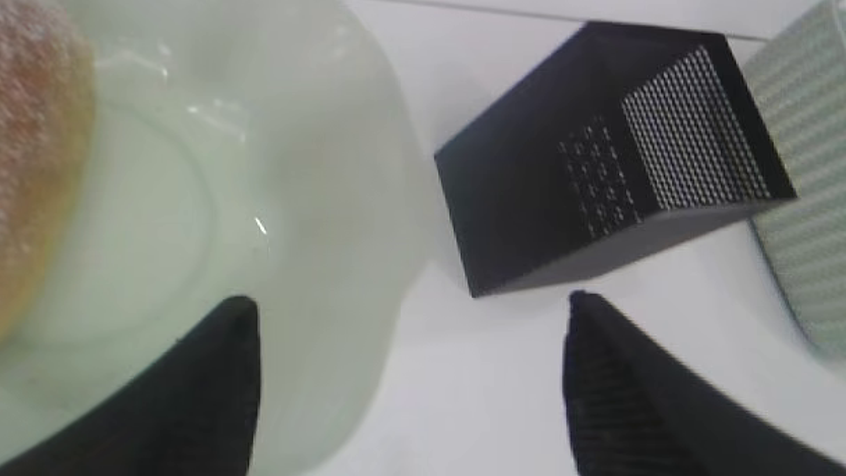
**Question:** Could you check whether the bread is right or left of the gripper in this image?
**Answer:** left

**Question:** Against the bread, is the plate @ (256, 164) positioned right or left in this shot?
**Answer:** right

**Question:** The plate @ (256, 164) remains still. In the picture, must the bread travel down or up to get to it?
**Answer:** down

